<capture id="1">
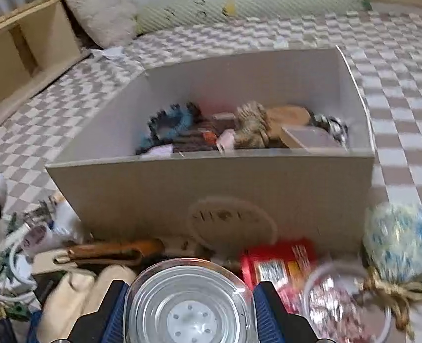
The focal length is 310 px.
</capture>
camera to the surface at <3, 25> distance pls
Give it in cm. about 70.1 cm
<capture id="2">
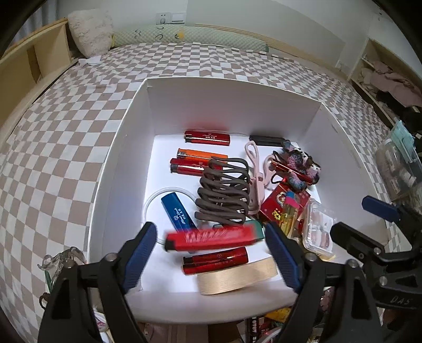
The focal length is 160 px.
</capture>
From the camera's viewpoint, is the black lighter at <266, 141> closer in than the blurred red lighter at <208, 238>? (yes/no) no
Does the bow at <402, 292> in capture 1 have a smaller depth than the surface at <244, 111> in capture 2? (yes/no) yes
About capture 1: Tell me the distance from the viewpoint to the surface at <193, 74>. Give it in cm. about 46.4 cm
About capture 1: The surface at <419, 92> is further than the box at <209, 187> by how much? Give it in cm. about 21.4 cm
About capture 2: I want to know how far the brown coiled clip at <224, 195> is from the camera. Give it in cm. about 18.6 cm
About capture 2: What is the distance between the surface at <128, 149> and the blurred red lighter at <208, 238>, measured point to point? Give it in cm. about 12.2 cm
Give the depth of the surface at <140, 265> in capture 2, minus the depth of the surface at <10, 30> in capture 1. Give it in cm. -88.8 cm
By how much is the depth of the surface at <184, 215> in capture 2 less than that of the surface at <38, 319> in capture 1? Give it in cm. 5.7 cm
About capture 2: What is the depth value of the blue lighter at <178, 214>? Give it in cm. about 19.9 cm
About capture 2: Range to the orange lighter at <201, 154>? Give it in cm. about 25.1 cm
